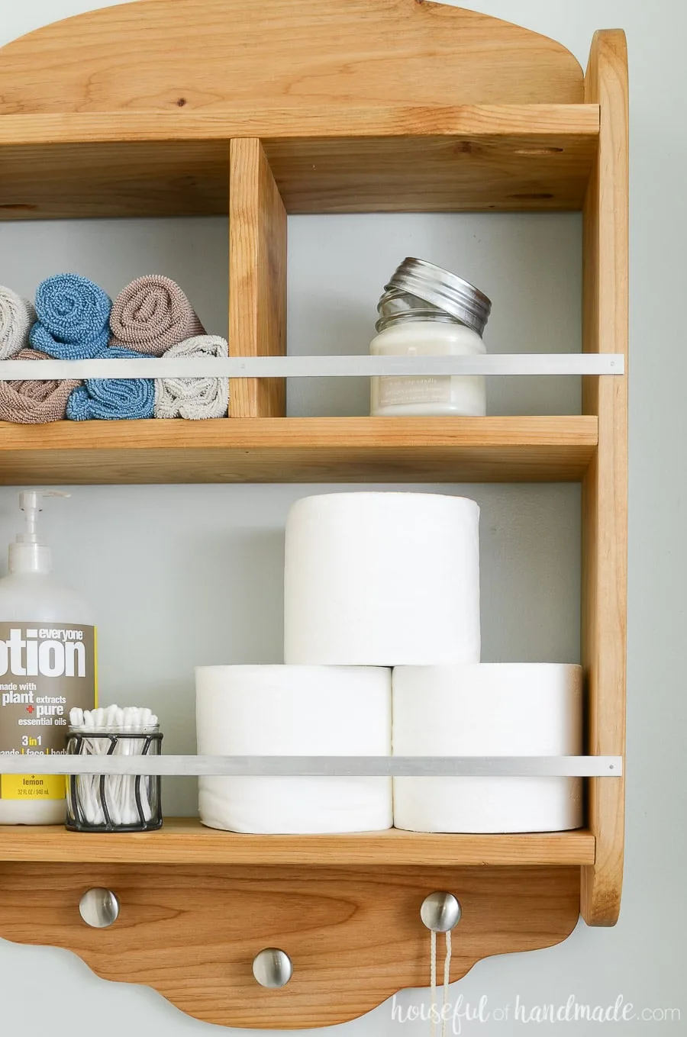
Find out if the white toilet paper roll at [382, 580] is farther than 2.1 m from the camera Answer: Nope.
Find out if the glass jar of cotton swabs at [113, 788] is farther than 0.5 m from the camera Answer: Yep.
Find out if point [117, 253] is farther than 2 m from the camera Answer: Nope.
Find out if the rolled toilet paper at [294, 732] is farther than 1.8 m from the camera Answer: Nope.
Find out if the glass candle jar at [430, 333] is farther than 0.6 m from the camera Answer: Yep.
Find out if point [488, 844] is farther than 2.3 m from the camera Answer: Nope.
